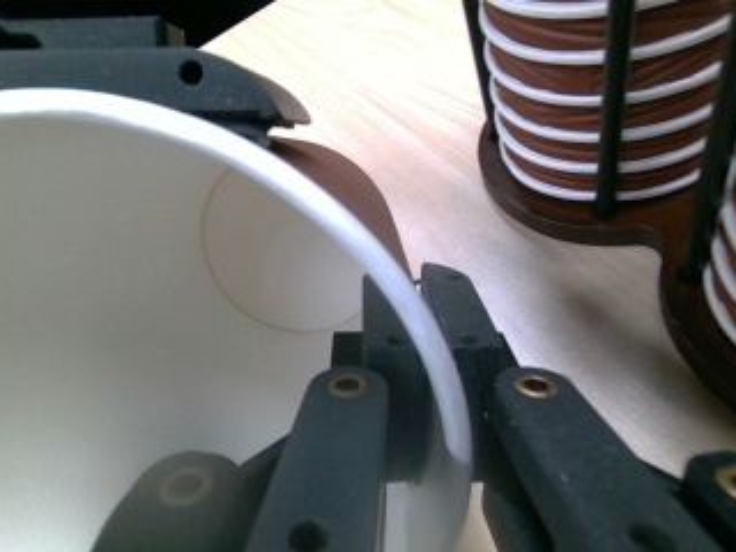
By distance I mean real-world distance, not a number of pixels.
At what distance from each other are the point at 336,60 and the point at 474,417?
0.309 meters

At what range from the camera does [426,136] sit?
0.260 meters

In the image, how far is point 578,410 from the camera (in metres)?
0.065

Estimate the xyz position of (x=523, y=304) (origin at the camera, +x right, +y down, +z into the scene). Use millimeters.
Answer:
(58, 11, 186)

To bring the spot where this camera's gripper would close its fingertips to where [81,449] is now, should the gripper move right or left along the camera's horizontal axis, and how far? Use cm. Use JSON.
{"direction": "left", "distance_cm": 7.5}

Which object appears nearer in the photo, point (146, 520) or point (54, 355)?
point (146, 520)

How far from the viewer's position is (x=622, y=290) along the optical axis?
6.94 inches

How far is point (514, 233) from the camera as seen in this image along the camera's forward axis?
206 mm

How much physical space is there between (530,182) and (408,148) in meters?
0.082

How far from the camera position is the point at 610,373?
161 mm

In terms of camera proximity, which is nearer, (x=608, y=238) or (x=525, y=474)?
(x=525, y=474)

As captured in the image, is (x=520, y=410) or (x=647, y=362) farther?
(x=647, y=362)

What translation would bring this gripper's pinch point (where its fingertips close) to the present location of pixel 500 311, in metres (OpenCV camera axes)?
(0.041, 0.007, 0.075)

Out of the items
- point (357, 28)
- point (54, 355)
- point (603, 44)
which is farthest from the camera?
point (357, 28)

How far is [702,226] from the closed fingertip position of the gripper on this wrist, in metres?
0.092

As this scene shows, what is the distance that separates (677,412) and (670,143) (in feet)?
0.277

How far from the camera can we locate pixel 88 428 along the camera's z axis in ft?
0.384

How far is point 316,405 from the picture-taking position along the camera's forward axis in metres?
0.066

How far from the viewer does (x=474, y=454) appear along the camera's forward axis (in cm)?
7.5

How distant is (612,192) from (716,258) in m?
0.043

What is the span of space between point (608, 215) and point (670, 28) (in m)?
0.066

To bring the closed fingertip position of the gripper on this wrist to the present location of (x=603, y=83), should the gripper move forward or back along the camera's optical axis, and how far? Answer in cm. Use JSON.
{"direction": "forward", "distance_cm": 2.9}

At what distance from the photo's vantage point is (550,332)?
176 mm

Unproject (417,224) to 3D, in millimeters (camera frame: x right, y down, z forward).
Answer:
(22, -23, 227)

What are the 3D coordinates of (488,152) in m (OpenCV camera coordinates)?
(0.054, -0.055, 0.222)

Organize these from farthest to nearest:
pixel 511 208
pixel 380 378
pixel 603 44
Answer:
pixel 511 208 → pixel 603 44 → pixel 380 378

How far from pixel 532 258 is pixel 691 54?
8.4 cm
